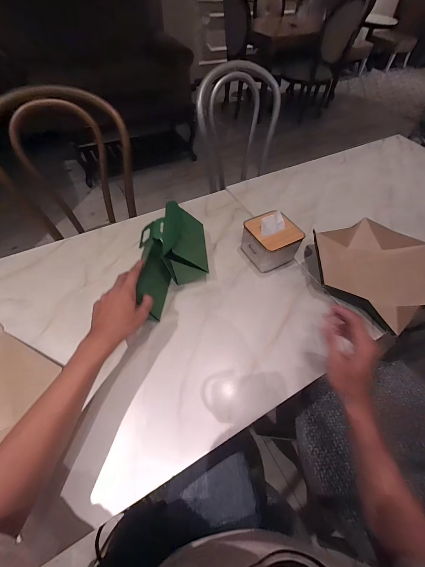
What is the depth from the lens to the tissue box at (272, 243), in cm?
60.4
